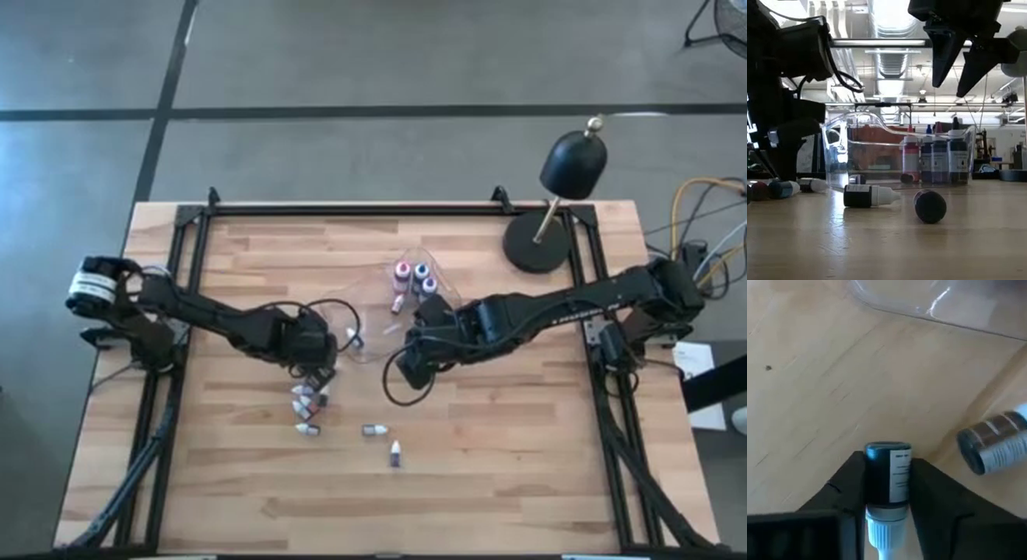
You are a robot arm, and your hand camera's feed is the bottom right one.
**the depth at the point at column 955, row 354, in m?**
0.112m

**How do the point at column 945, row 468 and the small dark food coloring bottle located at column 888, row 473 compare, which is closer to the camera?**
the small dark food coloring bottle located at column 888, row 473

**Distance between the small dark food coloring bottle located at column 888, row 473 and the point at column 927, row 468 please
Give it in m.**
0.014m

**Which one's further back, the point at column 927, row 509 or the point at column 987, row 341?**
the point at column 987, row 341

